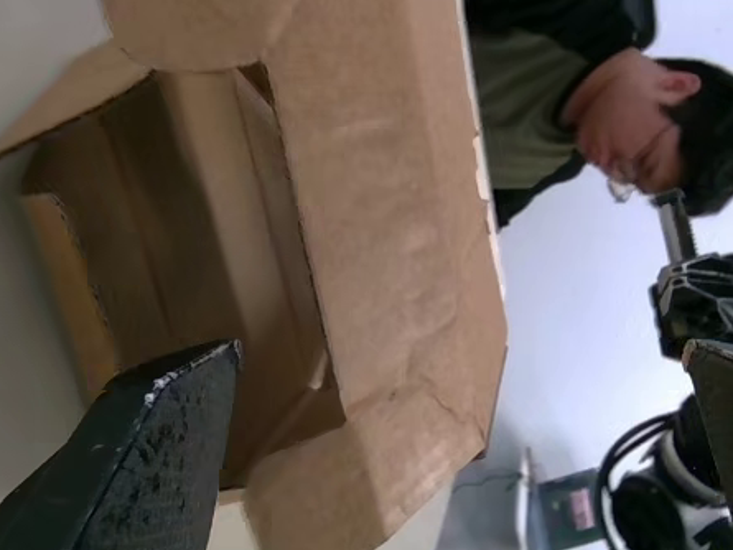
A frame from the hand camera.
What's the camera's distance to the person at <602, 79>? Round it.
That's 90 centimeters.

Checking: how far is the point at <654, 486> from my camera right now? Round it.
Close to 39 centimeters.

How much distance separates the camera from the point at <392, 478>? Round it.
Estimated at 11 centimeters.

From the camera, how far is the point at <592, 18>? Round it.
88 centimeters from the camera.

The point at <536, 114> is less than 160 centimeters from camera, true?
yes

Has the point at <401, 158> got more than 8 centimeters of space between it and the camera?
yes

